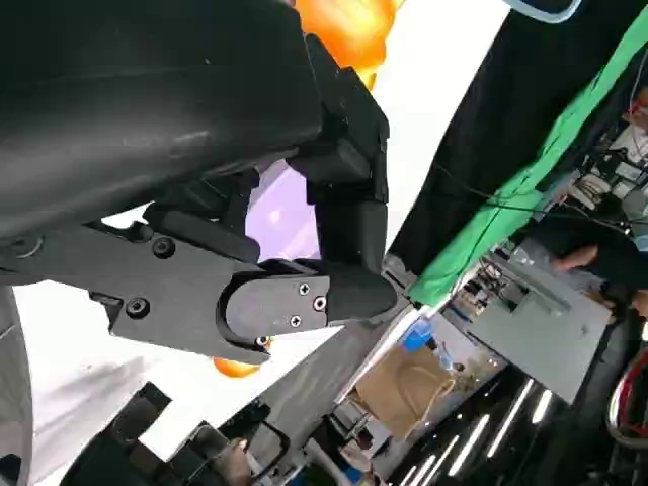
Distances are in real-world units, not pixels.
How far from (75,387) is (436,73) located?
454 millimetres

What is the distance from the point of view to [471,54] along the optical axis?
470mm

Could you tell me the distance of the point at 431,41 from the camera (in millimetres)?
378

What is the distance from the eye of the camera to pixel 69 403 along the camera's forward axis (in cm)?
31.9

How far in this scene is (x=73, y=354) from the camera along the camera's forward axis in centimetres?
28.5

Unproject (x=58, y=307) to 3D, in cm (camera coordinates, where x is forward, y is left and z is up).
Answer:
(24.4, 16.8, -3.9)

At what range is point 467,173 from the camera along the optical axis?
2.389ft

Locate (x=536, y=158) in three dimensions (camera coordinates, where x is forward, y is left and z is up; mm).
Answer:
(673, -351, 147)

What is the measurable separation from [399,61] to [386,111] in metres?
0.06

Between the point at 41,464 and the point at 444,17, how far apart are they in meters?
0.54

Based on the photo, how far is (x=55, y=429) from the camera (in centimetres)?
32.8

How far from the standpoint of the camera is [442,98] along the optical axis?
0.49 meters

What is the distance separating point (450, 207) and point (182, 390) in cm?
57.2

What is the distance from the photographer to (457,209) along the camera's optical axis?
778mm

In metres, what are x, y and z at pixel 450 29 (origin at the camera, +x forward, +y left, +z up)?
(0.392, -0.120, 0.214)

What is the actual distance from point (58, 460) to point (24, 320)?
0.22m

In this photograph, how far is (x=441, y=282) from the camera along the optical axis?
855 millimetres
